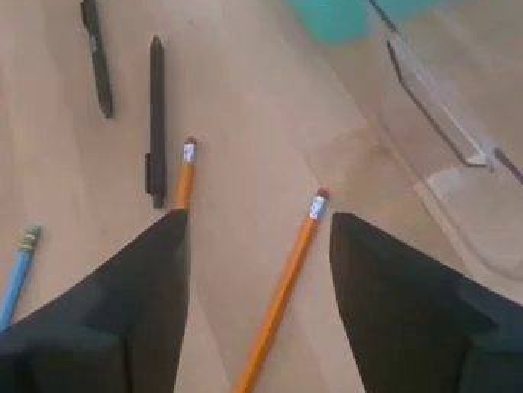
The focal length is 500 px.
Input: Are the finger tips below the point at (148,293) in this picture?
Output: No.
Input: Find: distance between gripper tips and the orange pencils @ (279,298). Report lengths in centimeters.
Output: The orange pencils @ (279,298) sits 17.4 centimeters from the gripper's fingertips.
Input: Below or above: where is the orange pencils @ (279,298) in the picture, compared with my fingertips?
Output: The orange pencils @ (279,298) appears below the fingertips in the picture.
